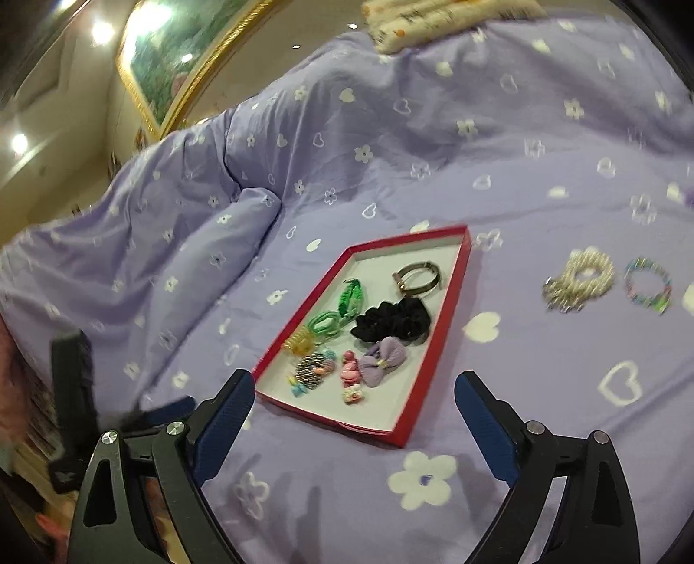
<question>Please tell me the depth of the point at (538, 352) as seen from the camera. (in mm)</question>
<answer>~173 millimeters</answer>
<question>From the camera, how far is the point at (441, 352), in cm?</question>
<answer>~22.6 centimeters</answer>
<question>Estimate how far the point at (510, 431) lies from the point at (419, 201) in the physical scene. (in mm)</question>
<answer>~469 millimeters</answer>
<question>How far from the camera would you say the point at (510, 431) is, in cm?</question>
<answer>~6.7 centimeters</answer>
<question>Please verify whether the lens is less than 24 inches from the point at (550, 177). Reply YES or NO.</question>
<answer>YES</answer>
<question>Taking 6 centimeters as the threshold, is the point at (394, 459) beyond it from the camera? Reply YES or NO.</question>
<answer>YES</answer>
